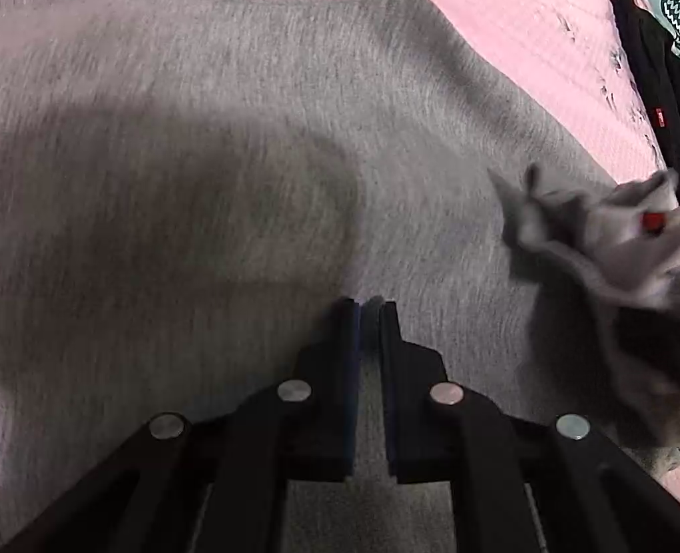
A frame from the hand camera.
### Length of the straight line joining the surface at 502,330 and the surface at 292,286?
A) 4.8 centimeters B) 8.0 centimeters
B

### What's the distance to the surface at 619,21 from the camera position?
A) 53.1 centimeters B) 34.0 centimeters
B

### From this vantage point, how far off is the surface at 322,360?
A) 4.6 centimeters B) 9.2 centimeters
B

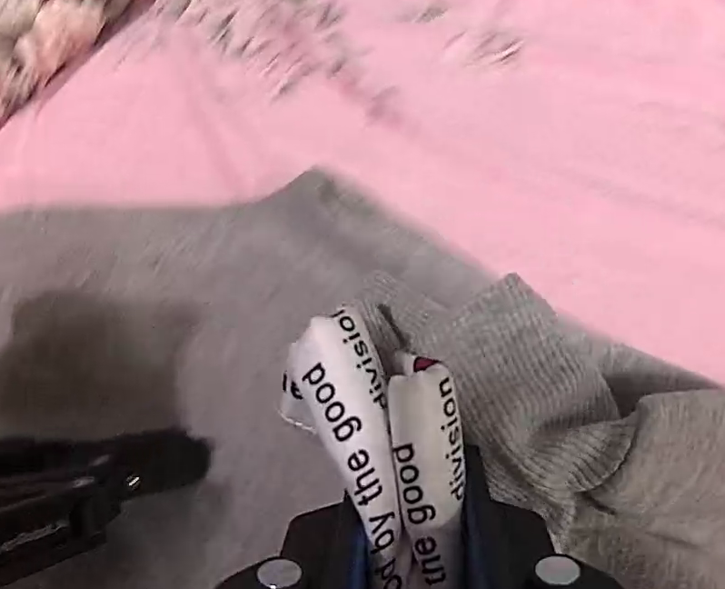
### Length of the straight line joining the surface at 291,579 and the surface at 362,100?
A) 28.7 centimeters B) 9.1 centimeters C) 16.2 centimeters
A

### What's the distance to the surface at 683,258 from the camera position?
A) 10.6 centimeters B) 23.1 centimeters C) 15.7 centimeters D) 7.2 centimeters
B

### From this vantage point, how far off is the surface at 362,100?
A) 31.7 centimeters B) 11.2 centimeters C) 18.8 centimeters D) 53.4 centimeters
A

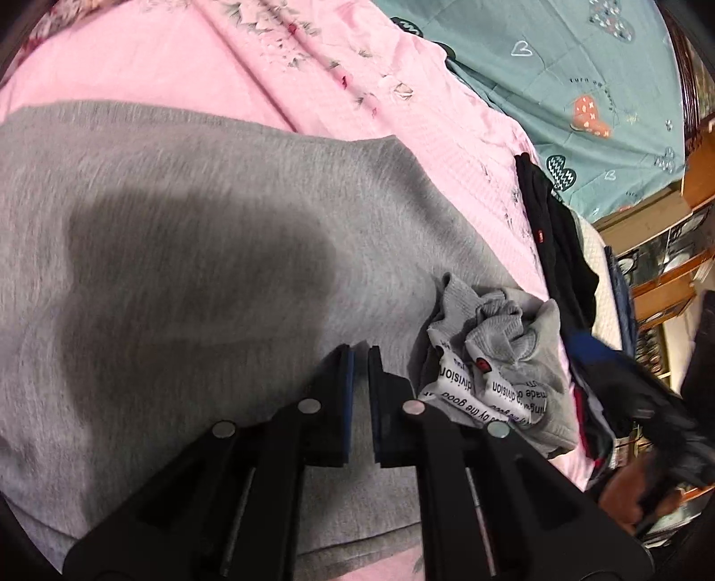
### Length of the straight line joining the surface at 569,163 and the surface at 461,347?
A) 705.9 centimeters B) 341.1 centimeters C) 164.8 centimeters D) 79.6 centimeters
D

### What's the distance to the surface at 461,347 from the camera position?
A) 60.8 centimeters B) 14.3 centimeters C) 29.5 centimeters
B

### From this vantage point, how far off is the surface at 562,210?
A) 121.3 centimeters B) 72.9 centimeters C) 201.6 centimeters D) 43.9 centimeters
D

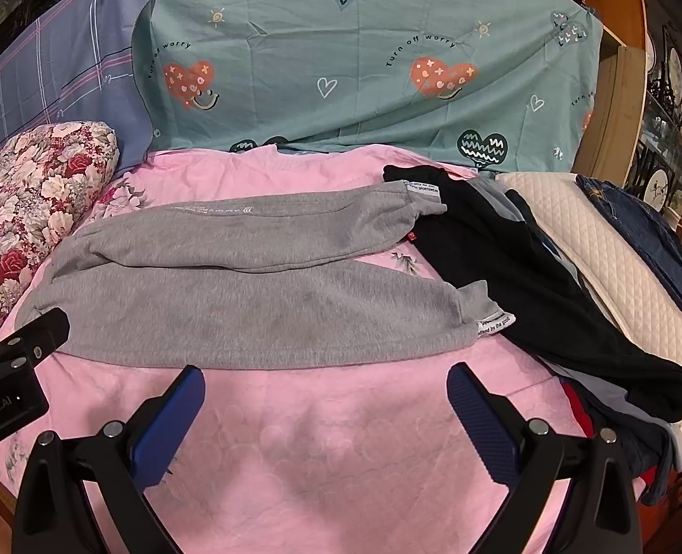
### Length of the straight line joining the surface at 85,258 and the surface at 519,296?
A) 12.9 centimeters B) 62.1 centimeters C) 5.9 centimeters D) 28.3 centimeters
B

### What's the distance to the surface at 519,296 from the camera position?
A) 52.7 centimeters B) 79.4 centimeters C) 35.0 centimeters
C

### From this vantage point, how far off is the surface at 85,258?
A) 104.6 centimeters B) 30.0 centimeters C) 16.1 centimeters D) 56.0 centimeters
B

